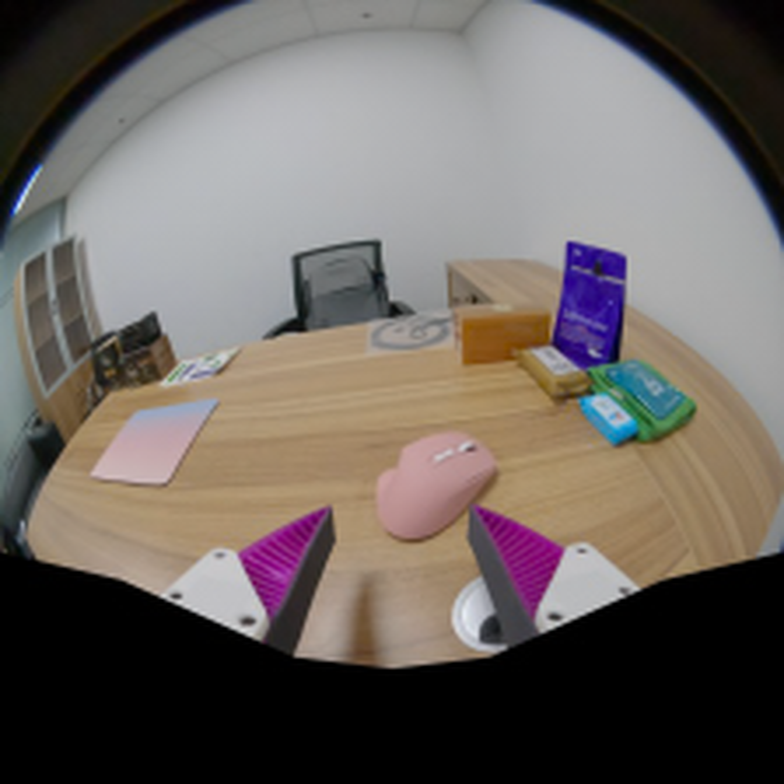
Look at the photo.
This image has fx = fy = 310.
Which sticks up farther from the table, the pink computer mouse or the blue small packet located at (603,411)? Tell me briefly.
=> The one that's taller is the pink computer mouse.
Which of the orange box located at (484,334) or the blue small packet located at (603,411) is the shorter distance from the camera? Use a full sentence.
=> Of the orange box located at (484,334) and the blue small packet located at (603,411), the camera is closer to the blue small packet.
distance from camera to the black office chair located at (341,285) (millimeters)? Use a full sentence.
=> Along the camera's viewing axis, the black office chair located at (341,285) is 1205 mm out.
